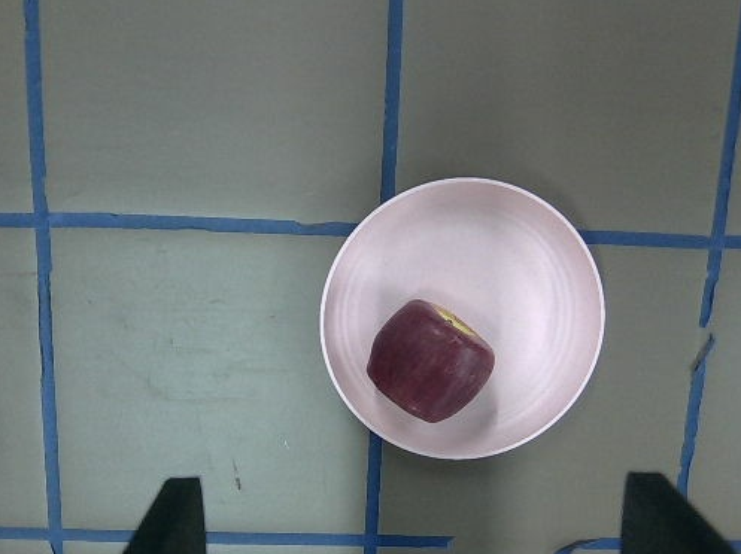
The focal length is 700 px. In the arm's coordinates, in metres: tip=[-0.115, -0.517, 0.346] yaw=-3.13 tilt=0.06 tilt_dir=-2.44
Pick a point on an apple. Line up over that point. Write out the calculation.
Apple: at (428, 361)
Spot straight below the gripper: (364, 301)
Error right in the image ≈ 0.037 m
Error up in the image ≈ -0.028 m
Image right, in the arm's axes = (cos(yaw), sin(yaw)) = (cos(-3.13), sin(-3.13)) = (-1.000, -0.012)
Image up, in the arm's axes = (-sin(yaw), cos(yaw)) = (0.012, -1.000)
Move = error right · image right + error up · image up = 0.037 · (-1.000, -0.012) + (-0.028) · (0.012, -1.000) = (-0.037, 0.028) m
Goal = tip + move = (-0.115, -0.517) + (-0.037, 0.028) = (-0.152, -0.489) m
Length of the move = √((-0.037)² + 0.028²) = 0.046 m
Lined up before moving (within 0.02 m)? 0.046 ≥ 0.02, so no
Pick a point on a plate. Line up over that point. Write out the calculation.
Plate: at (530, 285)
Spot straight below the gripper: (364, 301)
Error right in the image ≈ 0.119 m
Error up in the image ≈ 0.010 m
Image right, in the arm's axes = (cos(yaw), sin(yaw)) = (cos(-3.13), sin(-3.13)) = (-1.000, -0.012)
Image up, in the arm's axes = (-sin(yaw), cos(yaw)) = (0.012, -1.000)
Move = error right · image right + error up · image up = 0.119 · (-1.000, -0.012) + 0.010 · (0.012, -1.000) = (-0.119, -0.011) m
Goal = tip + move = (-0.115, -0.517) + (-0.119, -0.011) = (-0.234, -0.528) m
Length of the move = √((-0.119)² + (-0.011)²) = 0.120 m
Lined up before moving (within 0.02 m)? 0.120 ≥ 0.02, so no
